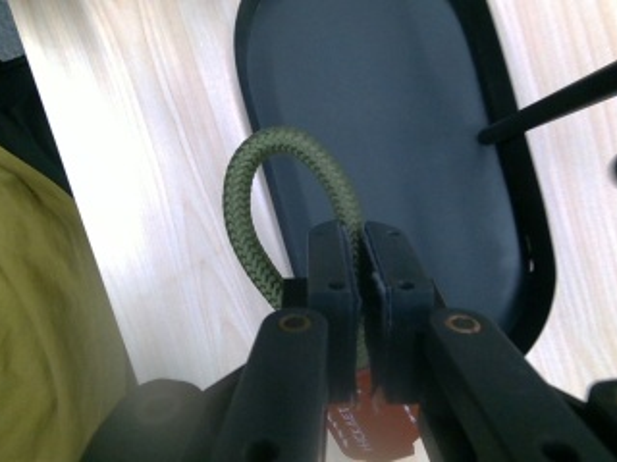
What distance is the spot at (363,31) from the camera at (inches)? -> about 10.7 inches
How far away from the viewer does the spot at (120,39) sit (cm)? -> about 27.6 centimetres
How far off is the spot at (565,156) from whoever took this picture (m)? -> about 0.275 metres
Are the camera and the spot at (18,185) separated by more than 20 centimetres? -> yes
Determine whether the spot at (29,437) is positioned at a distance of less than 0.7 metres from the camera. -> yes
